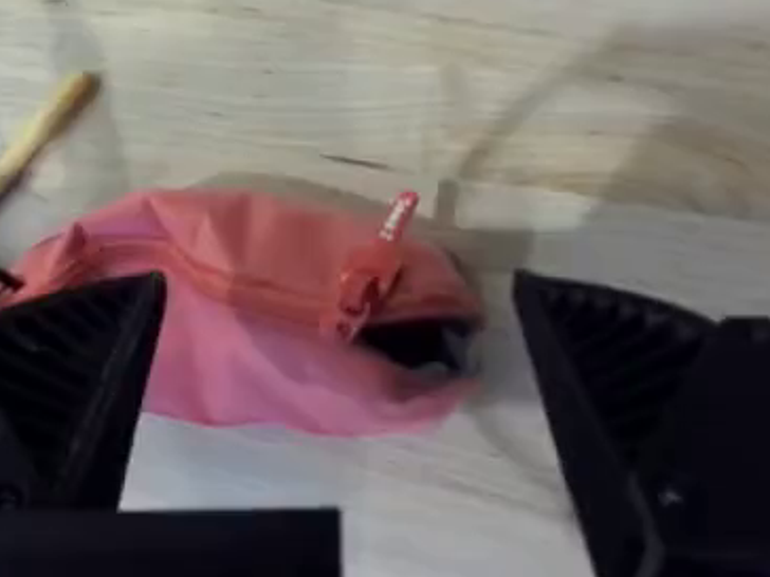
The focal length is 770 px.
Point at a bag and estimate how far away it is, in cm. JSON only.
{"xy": [322, 309], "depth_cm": 26.0}
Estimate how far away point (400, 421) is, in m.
0.270
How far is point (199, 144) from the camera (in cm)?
36.3
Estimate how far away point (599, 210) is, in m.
0.308
